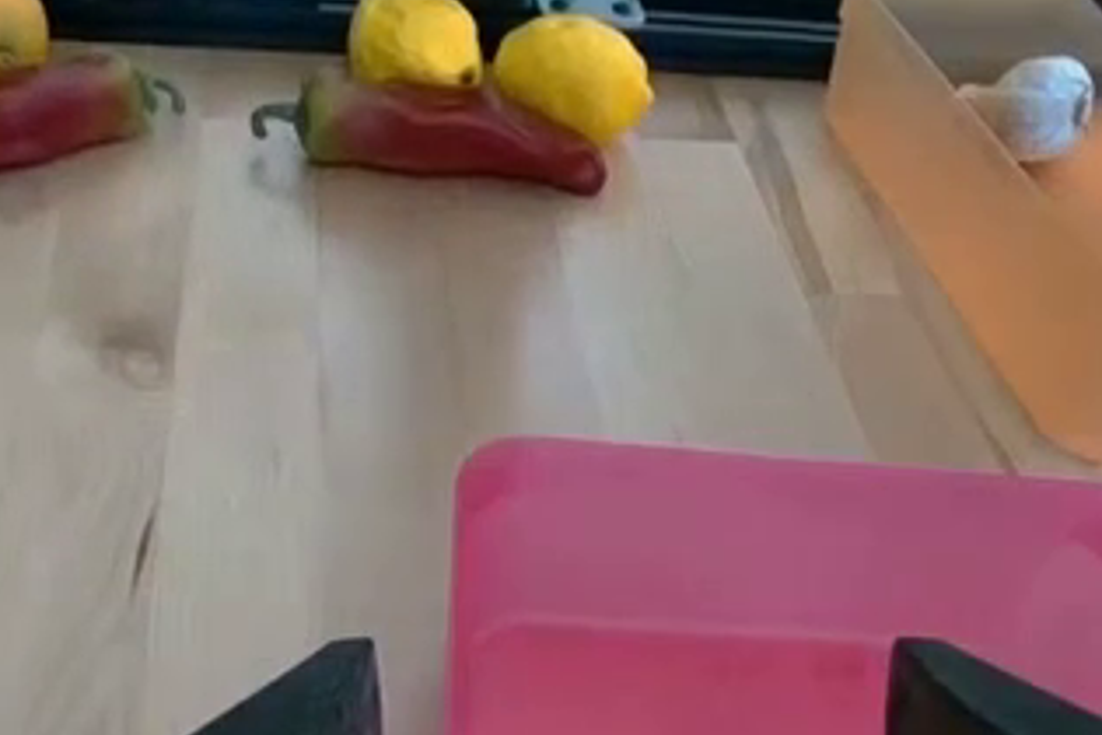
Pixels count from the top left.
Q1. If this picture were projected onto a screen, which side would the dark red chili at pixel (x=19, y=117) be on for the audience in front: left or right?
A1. Left

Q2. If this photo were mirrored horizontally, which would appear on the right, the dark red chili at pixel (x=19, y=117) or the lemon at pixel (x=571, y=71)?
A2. The dark red chili

